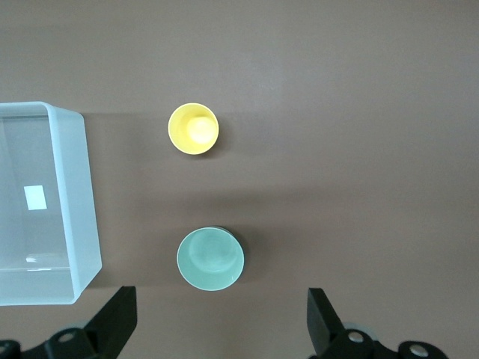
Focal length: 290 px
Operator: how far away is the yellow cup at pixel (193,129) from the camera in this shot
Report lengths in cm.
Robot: 51.8cm
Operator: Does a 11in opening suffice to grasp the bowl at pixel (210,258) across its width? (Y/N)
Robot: Y
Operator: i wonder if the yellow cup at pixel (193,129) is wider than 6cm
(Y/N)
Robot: Y
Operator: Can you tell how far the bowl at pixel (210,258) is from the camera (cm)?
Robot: 57.1cm
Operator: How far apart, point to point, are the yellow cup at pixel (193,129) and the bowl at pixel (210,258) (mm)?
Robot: 252mm
